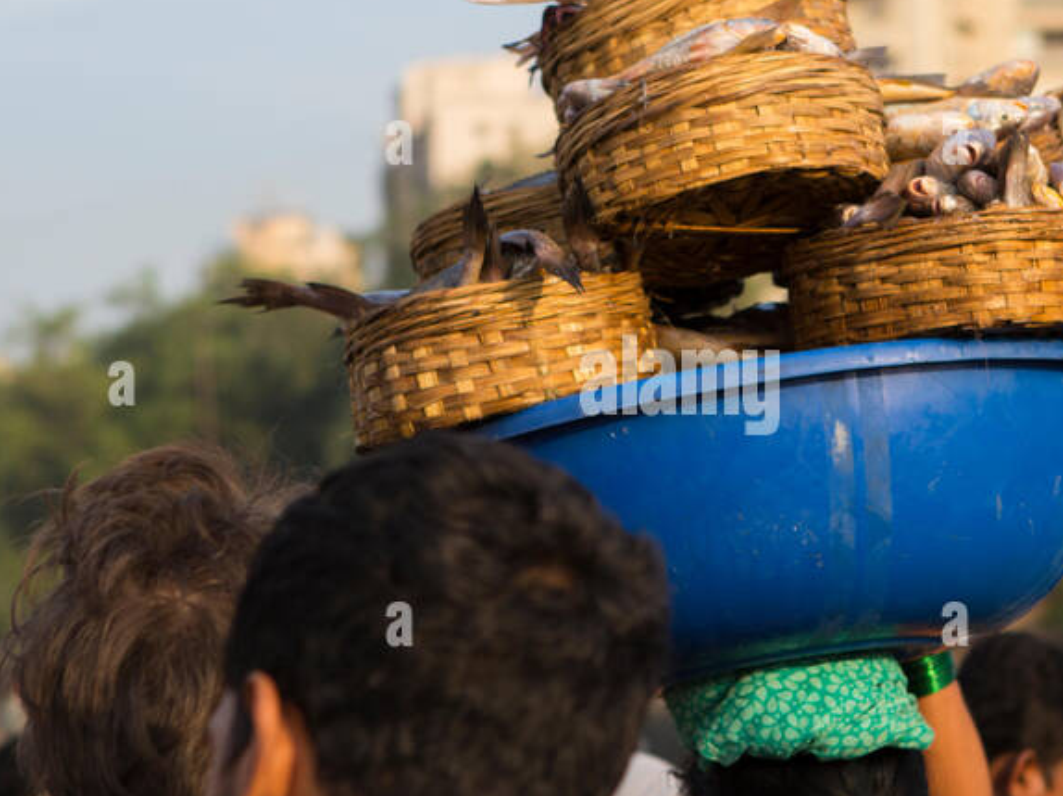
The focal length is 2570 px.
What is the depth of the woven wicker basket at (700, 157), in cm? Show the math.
Endpoints: (563, 195), (882, 98)
Physical size ~ 36.6 cm
Size in the image = sqrt((882 - 563)**2 + (195 - 98)**2) = 333 px
Depth = focal length * physical size / size in the image = 2570 * 36.6 / 333 = 282.5 cm
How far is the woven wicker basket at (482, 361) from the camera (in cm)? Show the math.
Endpoints: (347, 382), (649, 308)
Physical size ~ 33.8 cm
Size in the image = sqrt((649 - 347)**2 + (382 - 308)**2) = 311 px
Depth = focal length * physical size / size in the image = 2570 * 33.8 / 311 = 279.3 cm
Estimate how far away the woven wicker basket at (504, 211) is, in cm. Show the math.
Endpoints: (409, 249), (561, 201)
Physical size ~ 19.3 cm
Size in the image = sqrt((561 - 409)**2 + (249 - 201)**2) = 159 px
Depth = focal length * physical size / size in the image = 2570 * 19.3 / 159 = 312.0 cm
